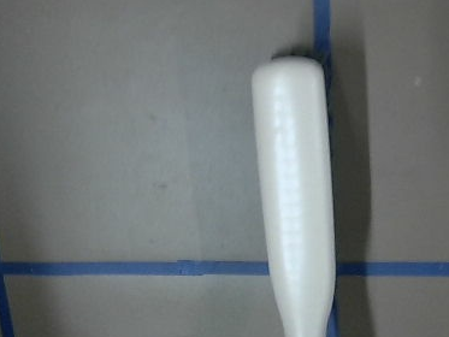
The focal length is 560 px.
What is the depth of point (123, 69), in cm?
35.0
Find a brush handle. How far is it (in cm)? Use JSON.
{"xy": [289, 89], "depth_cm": 28.1}
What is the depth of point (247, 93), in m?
0.343
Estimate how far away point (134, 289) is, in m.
0.390
